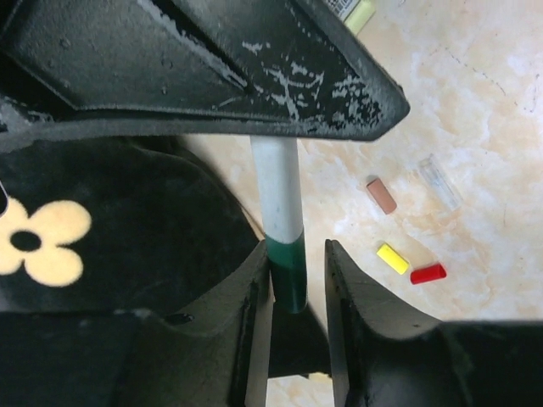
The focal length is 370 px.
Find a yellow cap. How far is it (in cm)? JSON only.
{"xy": [388, 254], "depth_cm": 33.7}
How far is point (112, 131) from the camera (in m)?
0.081
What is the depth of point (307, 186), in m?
0.362
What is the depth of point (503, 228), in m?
0.274
